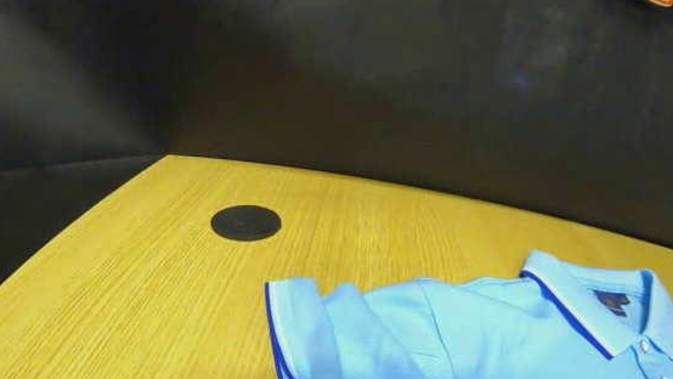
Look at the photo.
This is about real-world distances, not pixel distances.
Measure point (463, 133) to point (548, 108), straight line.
~9.4 cm
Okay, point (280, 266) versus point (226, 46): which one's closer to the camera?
point (280, 266)
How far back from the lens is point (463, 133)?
~36.6 cm
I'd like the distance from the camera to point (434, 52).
~33.2 cm
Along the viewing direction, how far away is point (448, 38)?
~32.4 cm
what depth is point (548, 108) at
~34.1 cm
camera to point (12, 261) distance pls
~37.2 cm
